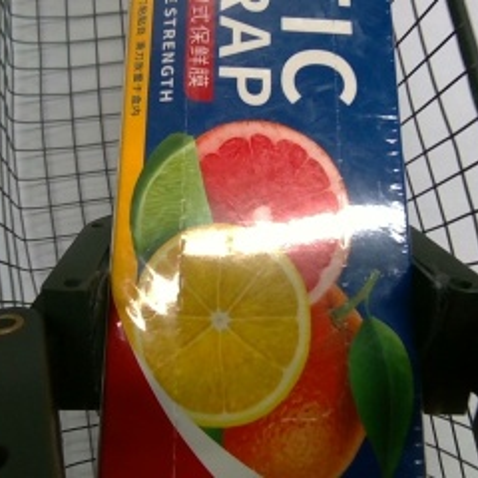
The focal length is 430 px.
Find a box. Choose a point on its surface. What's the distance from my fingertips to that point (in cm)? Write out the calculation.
Where the fingertips would meet: at (239, 246), depth: about 11.2 cm
Box: at (261, 375), depth: about 7.3 cm
Forward = object depth - fingertip depth = 7.3 - 11.2 = -3.9 cm
Right of the fingertips: about 0.0 cm
Down from the fingertips: about 2.1 cm
Distance = sqrt(forward^2 + right^2 + down^2) = sqrt((-3.9)^2 + 0.0^2 + 2.1^2) = 4.4 cm
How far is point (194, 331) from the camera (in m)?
0.075
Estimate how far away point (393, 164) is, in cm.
8.0
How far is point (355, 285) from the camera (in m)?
0.076
